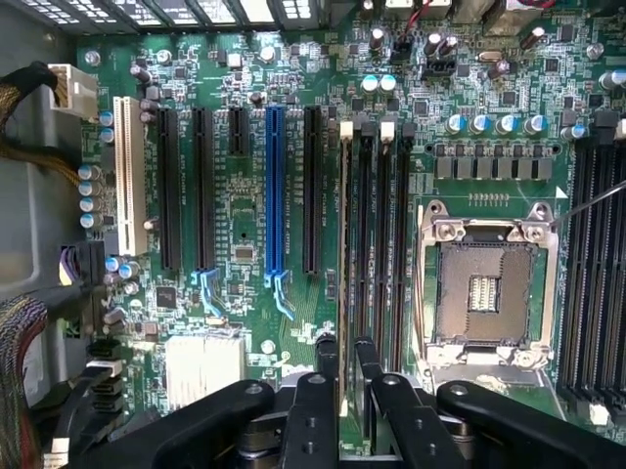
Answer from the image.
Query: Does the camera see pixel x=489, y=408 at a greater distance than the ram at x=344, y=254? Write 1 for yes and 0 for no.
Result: 0
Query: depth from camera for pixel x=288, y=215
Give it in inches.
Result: 8.5in or so.
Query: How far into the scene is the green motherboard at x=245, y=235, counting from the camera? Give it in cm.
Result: Close to 22.0cm.
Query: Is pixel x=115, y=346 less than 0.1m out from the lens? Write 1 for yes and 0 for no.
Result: 0
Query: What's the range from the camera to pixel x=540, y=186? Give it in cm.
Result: Depth: 20.5cm.
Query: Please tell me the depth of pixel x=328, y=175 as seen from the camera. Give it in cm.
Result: The depth is 21.3cm.
